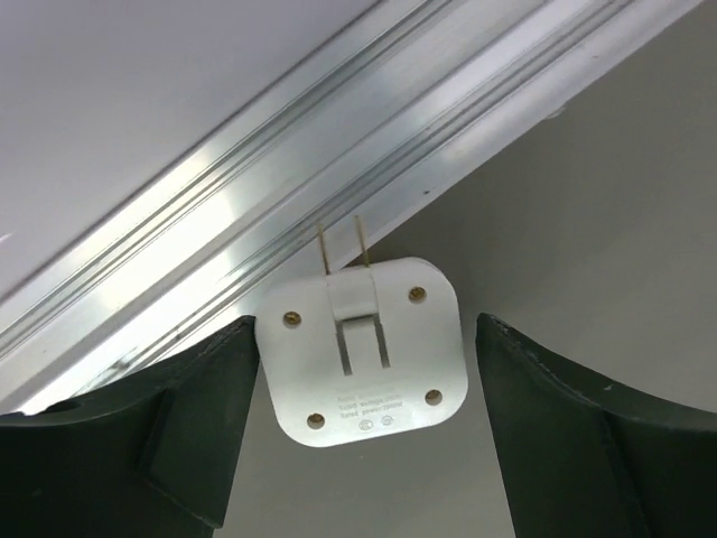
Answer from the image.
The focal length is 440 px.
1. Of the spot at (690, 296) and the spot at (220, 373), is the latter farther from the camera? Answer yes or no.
No.
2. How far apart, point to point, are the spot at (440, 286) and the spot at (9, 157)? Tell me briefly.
Roughly 13.8 centimetres.
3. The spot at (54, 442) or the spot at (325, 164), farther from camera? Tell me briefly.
Looks like the spot at (325, 164).
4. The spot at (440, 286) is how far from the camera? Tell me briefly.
Estimated at 13.3 centimetres.
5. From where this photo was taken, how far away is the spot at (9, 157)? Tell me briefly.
13.3 centimetres from the camera.
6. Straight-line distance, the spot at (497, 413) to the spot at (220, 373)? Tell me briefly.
My estimate is 7.7 centimetres.
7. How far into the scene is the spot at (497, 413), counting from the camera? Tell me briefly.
About 12.4 centimetres from the camera.
